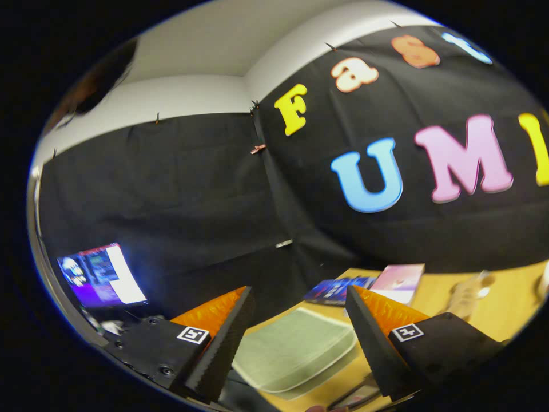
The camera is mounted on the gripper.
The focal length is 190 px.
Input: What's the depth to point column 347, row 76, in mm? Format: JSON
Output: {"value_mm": 675}
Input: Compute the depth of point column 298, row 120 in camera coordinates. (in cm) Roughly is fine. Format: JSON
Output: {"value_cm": 105}
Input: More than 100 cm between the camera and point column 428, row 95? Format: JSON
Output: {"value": false}
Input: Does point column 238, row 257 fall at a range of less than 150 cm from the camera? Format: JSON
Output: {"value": true}
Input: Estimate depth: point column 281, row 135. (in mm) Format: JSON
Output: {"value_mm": 1202}
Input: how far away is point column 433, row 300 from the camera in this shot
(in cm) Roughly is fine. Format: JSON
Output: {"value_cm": 37}
